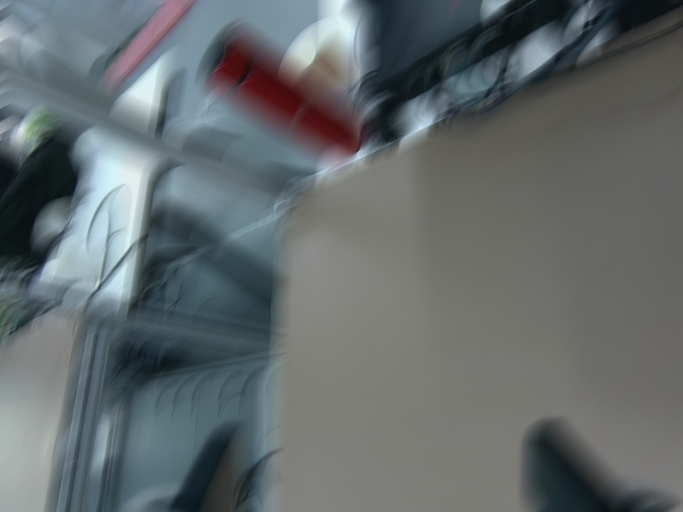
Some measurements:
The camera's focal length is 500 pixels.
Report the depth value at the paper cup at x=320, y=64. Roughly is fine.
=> Roughly 684 millimeters.
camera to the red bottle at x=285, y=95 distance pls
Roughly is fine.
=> Roughly 605 millimeters.
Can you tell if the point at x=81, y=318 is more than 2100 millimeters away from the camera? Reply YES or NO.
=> NO.
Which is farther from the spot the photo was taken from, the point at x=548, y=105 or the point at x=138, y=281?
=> The point at x=138, y=281.
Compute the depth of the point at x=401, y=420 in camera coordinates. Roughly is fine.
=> Roughly 470 millimeters.
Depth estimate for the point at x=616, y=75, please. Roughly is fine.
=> Roughly 417 millimeters.
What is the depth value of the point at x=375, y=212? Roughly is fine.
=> Roughly 581 millimeters.
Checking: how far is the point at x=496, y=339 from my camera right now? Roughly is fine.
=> Roughly 422 millimeters.
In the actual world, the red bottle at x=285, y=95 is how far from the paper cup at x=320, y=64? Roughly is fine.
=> Roughly 112 millimeters.
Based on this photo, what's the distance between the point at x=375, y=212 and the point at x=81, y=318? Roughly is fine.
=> Roughly 623 millimeters.
